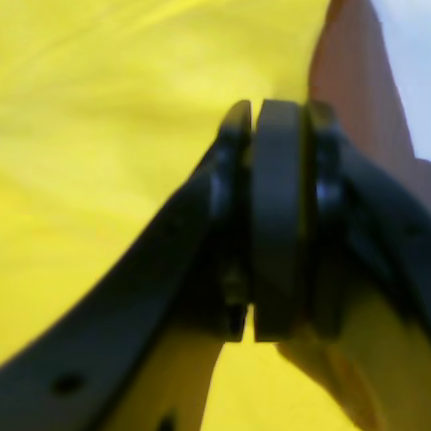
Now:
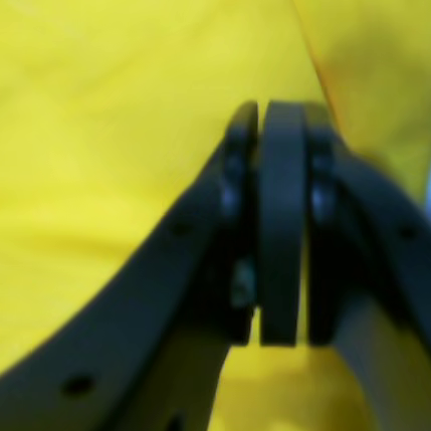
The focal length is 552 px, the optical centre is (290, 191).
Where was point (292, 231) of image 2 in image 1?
on the gripper
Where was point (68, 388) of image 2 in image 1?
on the gripper
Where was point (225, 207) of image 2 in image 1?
on the gripper
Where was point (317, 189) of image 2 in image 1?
on the gripper
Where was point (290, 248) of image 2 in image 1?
on the gripper
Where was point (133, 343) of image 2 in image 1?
on the gripper
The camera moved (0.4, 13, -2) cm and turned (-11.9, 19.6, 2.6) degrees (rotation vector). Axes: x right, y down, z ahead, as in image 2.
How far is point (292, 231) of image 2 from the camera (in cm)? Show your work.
Same point in image 1: it moves with the camera, so can't triangulate
Depth ≈ 8.9 cm
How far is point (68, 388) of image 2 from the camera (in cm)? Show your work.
Same point in image 1: it moves with the camera, so can't triangulate
Depth ≈ 5.9 cm
